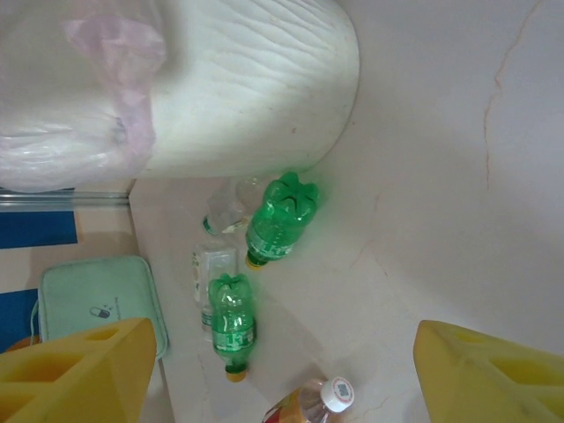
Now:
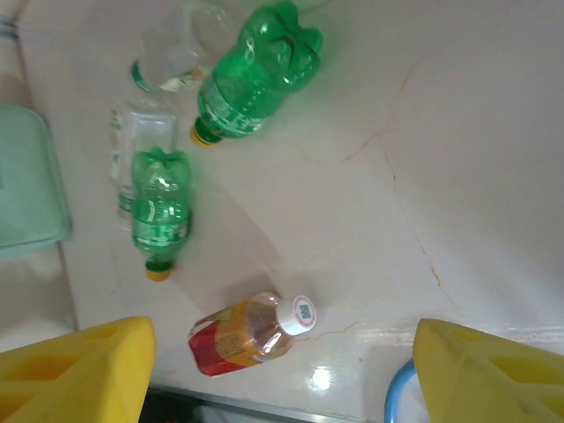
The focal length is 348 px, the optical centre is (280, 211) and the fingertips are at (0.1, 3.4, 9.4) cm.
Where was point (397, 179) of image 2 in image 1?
[388, 275]
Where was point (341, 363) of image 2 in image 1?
out of view
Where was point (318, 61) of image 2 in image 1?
[315, 204]
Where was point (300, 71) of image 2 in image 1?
[302, 213]
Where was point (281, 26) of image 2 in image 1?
[287, 188]
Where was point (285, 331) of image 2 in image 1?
[331, 410]
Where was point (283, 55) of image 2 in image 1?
[290, 206]
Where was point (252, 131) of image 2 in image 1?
[285, 254]
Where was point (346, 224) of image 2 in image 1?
[363, 313]
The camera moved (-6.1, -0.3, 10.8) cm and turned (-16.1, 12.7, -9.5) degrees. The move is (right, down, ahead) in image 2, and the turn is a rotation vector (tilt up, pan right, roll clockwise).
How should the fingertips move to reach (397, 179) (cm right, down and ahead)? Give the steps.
Match in image 1: (388, 275)
Lens distortion: small
Without the rotation = (388, 275) rotated by (16.1, -12.7, 9.5) degrees = (303, 186)
Shift in x = 303 - 397 = -94 px
Pixels from centre = 303 - 280 = 23 px
Depth = (focal length · move right - pixels from centre · move ahead) / shift = (348 · (-6.1) - 23 · 10.8) / (-94) = (-2122.8 - 248.4) / (-94) = -2371.2 / (-94) = 25.2 cm
Right of the camera = (x - centre x) · depth / focal length = (397 - 280) · 25.2 / 348 = 8.5 cm
Down from the camera = (y - centre y) · depth / focal length = (179 - 211) · 25.2 / 348 = -2.3 cm
From the fingertips = (right, down, depth) - fingertips = (8.5, -2.3, 25.2) - (0.1, 3.4, 9.4) = (8.4, -5.7, 15.8) cm
Between the fingers? no
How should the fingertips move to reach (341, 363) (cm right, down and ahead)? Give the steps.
Match in image 1: out of view, so can't triangulate
Depth by eye ≈ 30.0 cm
Right of the camera = (x - centre x) · depth / focal length = (341 - 280) · 30.0 / 348 = 5.3 cm
Down from the camera = (y - centre y) · depth / focal length = (363 - 211) · 30.0 / 348 = 13.1 cm
From the fingertips = (right, down, depth) - fingertips = (5.3, 13.1, 30.0) - (0.1, 3.4, 9.4) = (5.2, 9.7, 20.6) cm
Between the fingers? no
